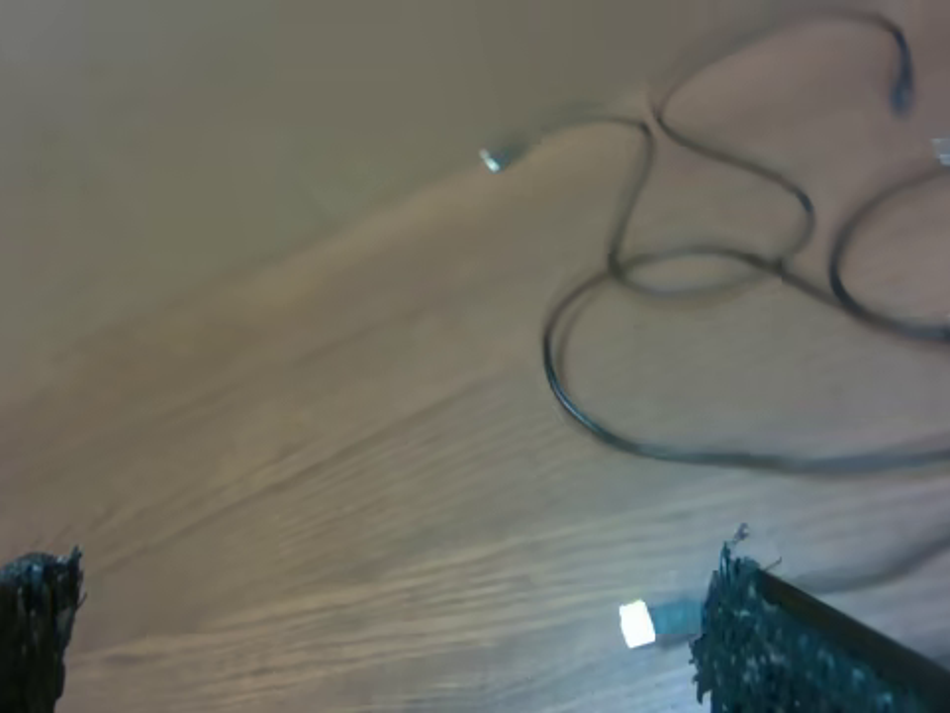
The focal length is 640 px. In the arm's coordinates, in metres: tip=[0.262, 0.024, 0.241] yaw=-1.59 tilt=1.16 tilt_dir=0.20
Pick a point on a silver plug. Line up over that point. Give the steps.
Silver plug: at (636, 624)
Going straight down, the gripper lands: below the picture
Gap right in the picture ≈ 0.003 m
Gap up in the picture ≈ 0.060 m
Picture right, in the arm's axes = (cos(yaw), sin(yaw)) = (cos(-1.59), sin(-1.59)) = (-0.019, -1.000)
Picture up, in the arm's axes = (-sin(yaw), cos(yaw)) = (1.000, -0.019)
Move = gap right × picture right + gap up × picture up = 0.003 × (-0.019, -1.000) + 0.060 × (1.000, -0.019) = (0.060, -0.004) m
Target = tip + move = (0.262, 0.024) + (0.060, -0.004) = (0.322, 0.020) m
Distance to move = √(0.060² + (-0.004)²) = 0.060 m
Lined up already (within 0.02 m)? 0.060 ≥ 0.02, so no
